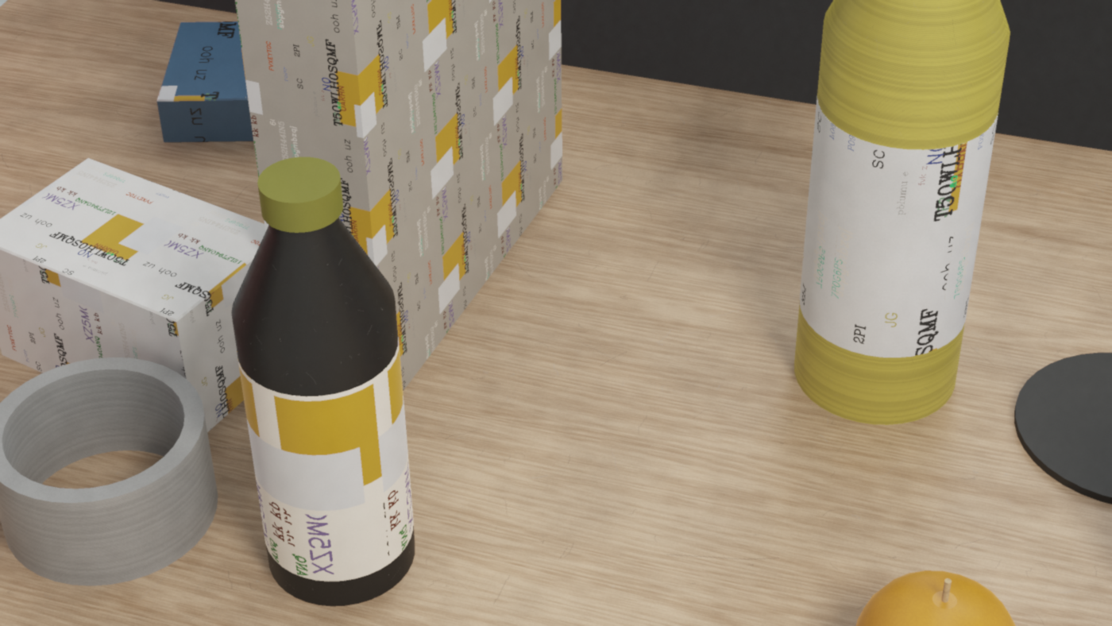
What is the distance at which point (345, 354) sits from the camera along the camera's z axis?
0.70 meters

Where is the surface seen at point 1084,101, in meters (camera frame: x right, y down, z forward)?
(0.334, -0.134, 1.188)

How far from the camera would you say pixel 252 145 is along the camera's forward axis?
3.455 feet

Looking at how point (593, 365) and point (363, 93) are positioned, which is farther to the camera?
point (593, 365)

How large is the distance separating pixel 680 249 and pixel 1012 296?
0.17 metres

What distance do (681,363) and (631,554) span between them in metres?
0.13

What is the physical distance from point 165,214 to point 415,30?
0.16 m

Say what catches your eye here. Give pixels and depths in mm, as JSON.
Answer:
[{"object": "box", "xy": [125, 280], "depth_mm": 838}]

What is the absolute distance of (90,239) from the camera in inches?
33.94

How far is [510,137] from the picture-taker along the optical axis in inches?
36.75

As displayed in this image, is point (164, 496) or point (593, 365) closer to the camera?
point (164, 496)

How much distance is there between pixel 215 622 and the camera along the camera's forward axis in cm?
77.1

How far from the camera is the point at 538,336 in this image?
91.6 cm

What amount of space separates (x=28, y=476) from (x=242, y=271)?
13.0 centimetres

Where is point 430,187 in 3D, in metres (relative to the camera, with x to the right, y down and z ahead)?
(-0.057, -0.057, 0.857)

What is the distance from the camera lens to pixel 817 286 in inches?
33.01

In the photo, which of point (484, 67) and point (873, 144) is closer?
point (873, 144)

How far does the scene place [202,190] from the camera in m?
1.02
